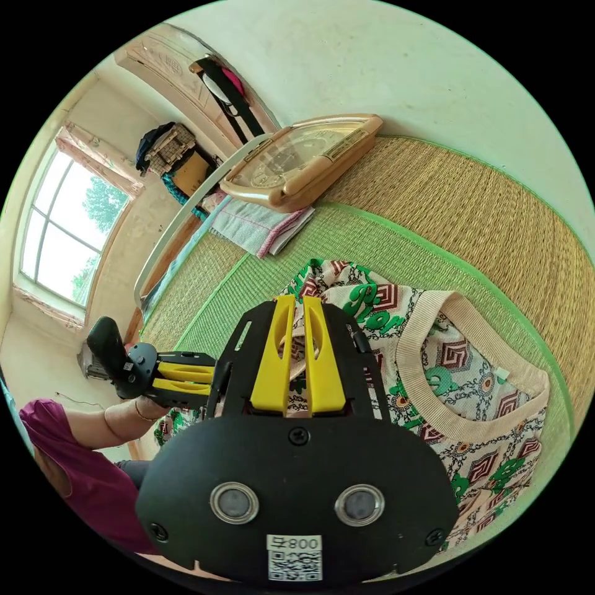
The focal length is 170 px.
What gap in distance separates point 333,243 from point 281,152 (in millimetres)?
415

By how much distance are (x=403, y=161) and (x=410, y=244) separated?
224mm

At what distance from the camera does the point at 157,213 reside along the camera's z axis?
1800mm

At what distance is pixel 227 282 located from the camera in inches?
14.85

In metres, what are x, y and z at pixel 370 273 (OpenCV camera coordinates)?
(0.095, -0.039, 0.215)

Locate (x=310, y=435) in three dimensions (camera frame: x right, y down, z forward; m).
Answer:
(0.004, 0.040, 0.045)

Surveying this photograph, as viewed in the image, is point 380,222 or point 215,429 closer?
point 215,429

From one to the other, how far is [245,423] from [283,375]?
26 mm

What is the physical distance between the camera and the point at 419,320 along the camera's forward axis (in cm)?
15.8

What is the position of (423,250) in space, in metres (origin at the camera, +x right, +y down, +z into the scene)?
(0.170, -0.071, 0.195)

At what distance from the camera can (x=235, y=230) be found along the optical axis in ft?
1.318

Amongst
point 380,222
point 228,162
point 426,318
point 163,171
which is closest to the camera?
point 426,318

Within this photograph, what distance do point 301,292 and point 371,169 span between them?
0.304m

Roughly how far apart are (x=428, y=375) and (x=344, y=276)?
158mm

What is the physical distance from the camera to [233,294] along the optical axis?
35.3cm

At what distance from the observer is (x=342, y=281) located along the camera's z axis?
231mm

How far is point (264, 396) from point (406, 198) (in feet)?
1.086

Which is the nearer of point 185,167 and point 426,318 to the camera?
point 426,318

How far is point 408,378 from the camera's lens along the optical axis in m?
0.155

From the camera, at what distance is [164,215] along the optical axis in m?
1.888

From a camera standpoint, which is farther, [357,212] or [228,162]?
[228,162]

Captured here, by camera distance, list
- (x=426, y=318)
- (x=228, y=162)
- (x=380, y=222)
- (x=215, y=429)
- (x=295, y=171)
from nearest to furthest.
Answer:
(x=215, y=429)
(x=426, y=318)
(x=380, y=222)
(x=295, y=171)
(x=228, y=162)

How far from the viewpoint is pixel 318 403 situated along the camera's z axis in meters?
0.060
